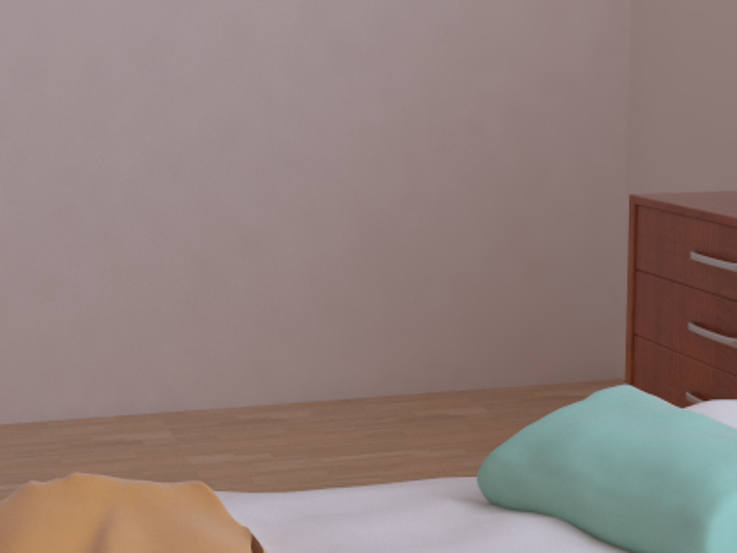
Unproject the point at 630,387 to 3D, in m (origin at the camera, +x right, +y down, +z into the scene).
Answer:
(0.38, 0.16, 2.27)

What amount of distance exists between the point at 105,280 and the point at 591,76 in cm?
141

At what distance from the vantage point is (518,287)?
4.29m

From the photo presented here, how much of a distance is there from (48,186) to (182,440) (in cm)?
71

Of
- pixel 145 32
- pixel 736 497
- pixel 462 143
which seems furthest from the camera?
pixel 462 143

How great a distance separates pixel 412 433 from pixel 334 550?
71.3 inches

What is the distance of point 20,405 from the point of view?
396 centimetres

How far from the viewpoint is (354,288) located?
164 inches

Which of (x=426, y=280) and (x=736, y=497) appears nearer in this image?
(x=736, y=497)

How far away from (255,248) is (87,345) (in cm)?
49

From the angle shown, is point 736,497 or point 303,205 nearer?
point 736,497

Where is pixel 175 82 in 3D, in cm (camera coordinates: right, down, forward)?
(-47, -48, 395)

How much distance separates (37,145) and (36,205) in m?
0.15

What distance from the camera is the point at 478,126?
419cm

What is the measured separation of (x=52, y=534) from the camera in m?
1.97

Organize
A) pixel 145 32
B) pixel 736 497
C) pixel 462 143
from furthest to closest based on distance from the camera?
pixel 462 143 > pixel 145 32 > pixel 736 497

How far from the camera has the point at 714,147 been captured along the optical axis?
12.6 feet

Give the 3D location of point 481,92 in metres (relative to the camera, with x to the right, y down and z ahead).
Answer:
(0.30, -0.49, 4.18)

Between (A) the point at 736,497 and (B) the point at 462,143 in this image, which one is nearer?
(A) the point at 736,497

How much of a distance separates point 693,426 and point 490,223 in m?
2.17

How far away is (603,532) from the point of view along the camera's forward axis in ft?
6.46

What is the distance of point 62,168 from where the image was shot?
154 inches

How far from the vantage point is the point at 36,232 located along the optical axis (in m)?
3.91
